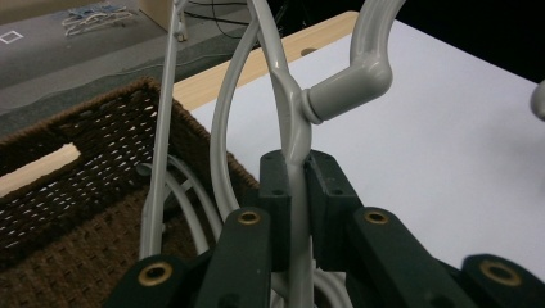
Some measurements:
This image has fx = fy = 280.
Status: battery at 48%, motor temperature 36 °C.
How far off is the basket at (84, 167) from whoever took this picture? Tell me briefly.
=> I'd estimate 10.9 in.
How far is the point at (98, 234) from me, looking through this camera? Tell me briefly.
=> It's about 11.3 in away.
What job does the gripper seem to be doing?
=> It seems to be moving a grey plastic hanger into or out of a woven basket.
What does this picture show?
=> Black gripper fingers hold a grey plastic object that looks like a hanger, above a white tabletop and a brown woven basket with more grey plastic pieces in it.
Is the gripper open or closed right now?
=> It is closed around a grey plastic piece.
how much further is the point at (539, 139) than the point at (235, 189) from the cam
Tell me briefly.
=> It's 8.2 in farther away.
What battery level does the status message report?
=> 48%
